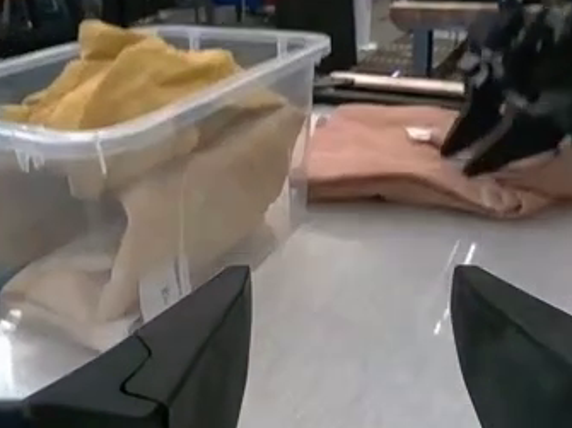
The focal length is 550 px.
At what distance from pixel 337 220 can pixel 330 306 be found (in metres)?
0.118

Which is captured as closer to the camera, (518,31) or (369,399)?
(369,399)

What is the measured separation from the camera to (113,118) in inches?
12.05

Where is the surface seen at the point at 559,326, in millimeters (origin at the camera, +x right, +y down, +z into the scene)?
(39, 16, 77)

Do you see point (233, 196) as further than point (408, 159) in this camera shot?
No

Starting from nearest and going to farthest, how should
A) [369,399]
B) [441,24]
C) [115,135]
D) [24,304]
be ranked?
[115,135] → [369,399] → [24,304] → [441,24]

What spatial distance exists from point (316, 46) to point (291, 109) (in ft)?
0.166

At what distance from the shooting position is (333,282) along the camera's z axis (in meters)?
0.395

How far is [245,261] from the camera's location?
1.325 feet

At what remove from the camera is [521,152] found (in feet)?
1.500

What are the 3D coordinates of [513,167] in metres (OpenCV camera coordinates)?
(0.203, -0.041, 0.485)

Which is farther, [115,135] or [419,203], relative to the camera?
[419,203]

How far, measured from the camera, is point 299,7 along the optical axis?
11.367ft

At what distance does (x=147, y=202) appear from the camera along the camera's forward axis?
291 mm

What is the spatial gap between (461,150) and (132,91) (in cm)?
33.2

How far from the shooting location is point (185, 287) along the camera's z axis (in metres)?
0.347

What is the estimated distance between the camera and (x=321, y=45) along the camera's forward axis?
0.406m

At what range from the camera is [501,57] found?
441 mm

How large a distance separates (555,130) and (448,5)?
148.6 centimetres

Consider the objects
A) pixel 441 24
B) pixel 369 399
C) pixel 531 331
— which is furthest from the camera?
pixel 441 24

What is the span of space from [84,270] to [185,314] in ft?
0.824

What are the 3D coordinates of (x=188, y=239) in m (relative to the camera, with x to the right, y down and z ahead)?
(-0.058, 0.015, 0.334)
